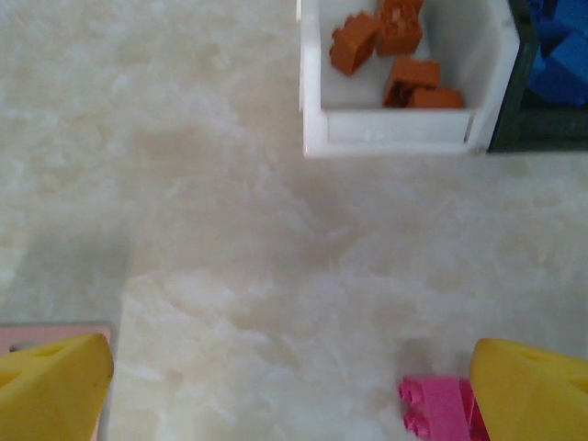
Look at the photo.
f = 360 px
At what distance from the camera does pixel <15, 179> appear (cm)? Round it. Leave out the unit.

26

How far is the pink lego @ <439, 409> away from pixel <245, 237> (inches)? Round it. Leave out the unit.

6

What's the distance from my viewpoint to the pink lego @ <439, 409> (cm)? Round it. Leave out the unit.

18

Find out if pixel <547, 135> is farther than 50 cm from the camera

No

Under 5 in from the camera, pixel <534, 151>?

No

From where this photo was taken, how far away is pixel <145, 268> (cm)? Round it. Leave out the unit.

24

